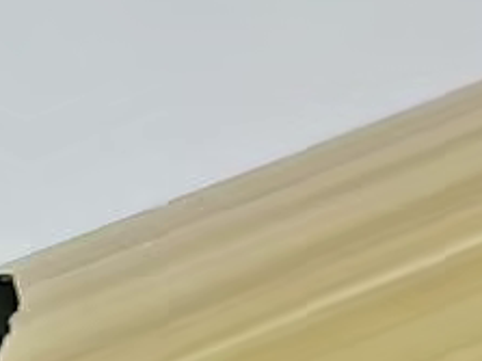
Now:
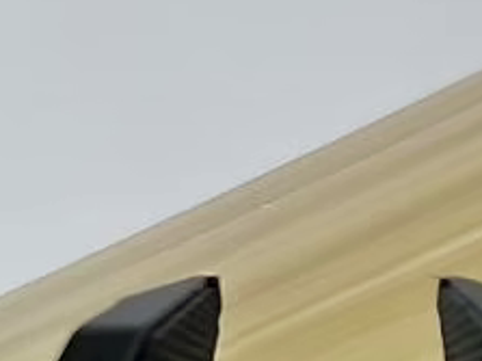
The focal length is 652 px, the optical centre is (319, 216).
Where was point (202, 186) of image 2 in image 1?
[72, 224]
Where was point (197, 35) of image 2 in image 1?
[77, 62]
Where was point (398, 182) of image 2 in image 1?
[279, 234]
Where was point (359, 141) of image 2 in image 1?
[246, 187]
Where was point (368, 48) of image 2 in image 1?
[261, 92]
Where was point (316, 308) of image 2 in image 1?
out of view
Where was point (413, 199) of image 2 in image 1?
[290, 255]
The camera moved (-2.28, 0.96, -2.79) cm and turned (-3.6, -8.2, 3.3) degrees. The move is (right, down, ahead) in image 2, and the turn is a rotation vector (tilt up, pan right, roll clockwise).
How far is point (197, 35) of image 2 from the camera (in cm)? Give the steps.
Match in image 1: (77, 62)
Lens distortion: small
With the camera's turn undone = (77, 62) rotated by (3.6, 8.2, -3.3) degrees = (166, 37)
Shift in x = 166 − 197 = -31 px
Pixels from centre = 166 − 319 = -153 px
Depth = (focal length × move right − pixels from centre × move ahead) / shift = (652 × (-2.28) − (-153) × (-2.79)) / (-31) = (-1486.56 − 426.87) / (-31) = -1913.43 / (-31) = 61.7 cm
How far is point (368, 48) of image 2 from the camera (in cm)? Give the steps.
Match in image 1: (261, 92)
Lens distortion: small
With the camera's turn undone = (261, 92) rotated by (3.6, 8.2, -3.3) degrees = (346, 50)
Shift in x = 346 − 368 = -22 px
Pixels from centre = 346 − 319 = 27 px
Depth = (focal length × move right − pixels from centre × move ahead) / shift = (652 × (-2.28) − 27 × (-2.79)) / (-22) = (-1486.56 − (-75.33)) / (-22) = -1411.23 / (-22) = 64.1 cm
